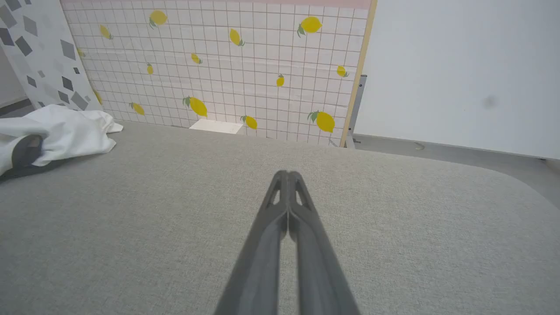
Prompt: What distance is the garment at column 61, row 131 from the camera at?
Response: approximately 32.5 cm

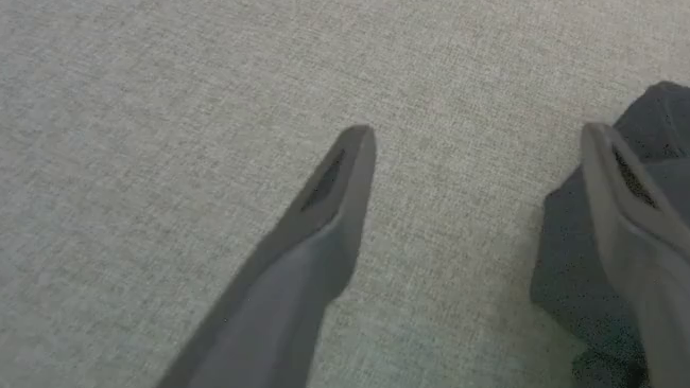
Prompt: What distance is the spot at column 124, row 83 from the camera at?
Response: approximately 19.6 cm

